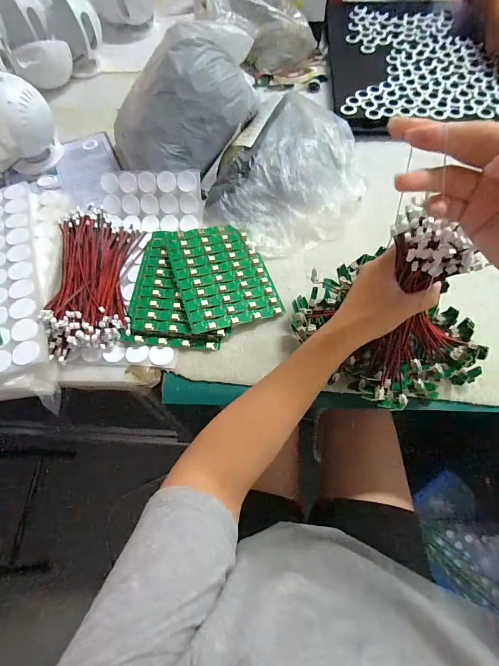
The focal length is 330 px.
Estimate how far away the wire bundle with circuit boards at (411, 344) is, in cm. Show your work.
Opposite edges: (328, 381), (482, 265)
Real size ≈ 19.1 cm
Apparent size = √((482 - 328)² + (381 - 265)²) = 193 px
Distance = focal length × real size / apparent size = 330 × 19.1 / 193 = 32.7 cm
